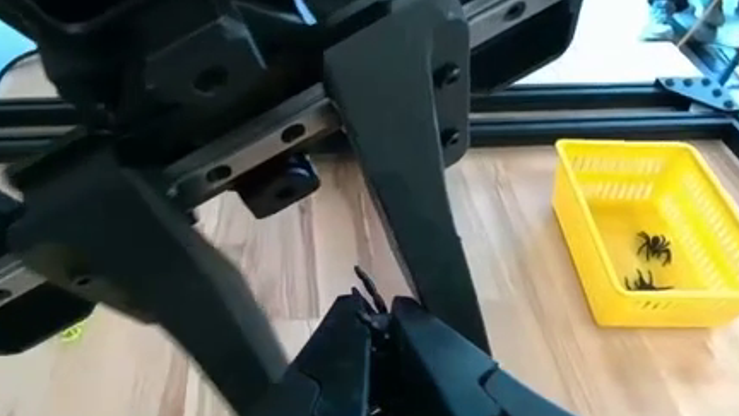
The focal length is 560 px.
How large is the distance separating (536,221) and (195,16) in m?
0.404

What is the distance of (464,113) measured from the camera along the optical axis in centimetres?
13.7

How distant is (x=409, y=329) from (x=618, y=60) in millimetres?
644

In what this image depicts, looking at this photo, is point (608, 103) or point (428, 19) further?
point (608, 103)

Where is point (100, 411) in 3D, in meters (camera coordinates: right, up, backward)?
(-0.166, -0.125, -0.326)

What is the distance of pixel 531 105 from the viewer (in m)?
0.573

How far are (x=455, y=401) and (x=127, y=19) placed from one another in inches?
3.58

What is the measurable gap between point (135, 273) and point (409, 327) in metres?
0.056

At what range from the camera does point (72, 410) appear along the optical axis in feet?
1.067

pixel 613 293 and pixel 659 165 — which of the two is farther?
pixel 659 165

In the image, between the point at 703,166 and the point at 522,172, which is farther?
the point at 522,172

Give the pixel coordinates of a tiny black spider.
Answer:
[365,288]

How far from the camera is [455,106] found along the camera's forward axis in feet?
0.440

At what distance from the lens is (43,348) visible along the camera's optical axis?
352mm

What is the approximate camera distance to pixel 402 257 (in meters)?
0.105

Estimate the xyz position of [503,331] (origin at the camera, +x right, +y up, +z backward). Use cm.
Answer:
(9.3, -8.6, -39.2)

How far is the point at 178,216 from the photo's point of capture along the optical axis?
0.122 meters

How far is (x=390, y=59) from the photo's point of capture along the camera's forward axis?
0.109m
